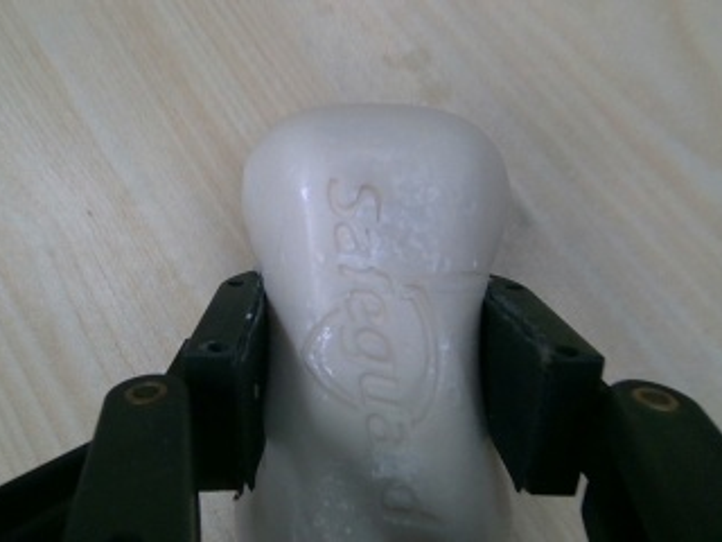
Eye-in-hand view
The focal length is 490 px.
farther of the spot at (477, 120) and the spot at (310, 348) ... spot at (477, 120)
depth at the spot at (556, 55) (centimeters) ... 13.2
the spot at (477, 120) to the bar at (373, 260) dist (centimeters) ... 7.2
distance camera to the bar at (373, 260) (centimeters) ... 7.4
camera-to-spot at (260, 516) distance (centimeters) ... 7.7
the spot at (172, 82)/the spot at (691, 423) farther from lens ... spot at (172, 82)
